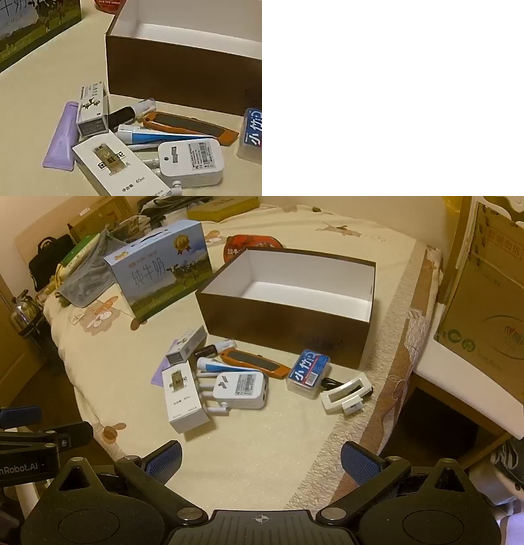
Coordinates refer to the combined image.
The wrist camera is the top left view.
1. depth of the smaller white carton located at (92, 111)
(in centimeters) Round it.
Close to 46 centimetres.
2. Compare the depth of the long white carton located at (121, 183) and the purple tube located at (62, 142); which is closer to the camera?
the long white carton
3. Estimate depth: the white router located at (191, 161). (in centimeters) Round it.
About 43 centimetres.
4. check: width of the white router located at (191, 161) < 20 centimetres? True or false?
True
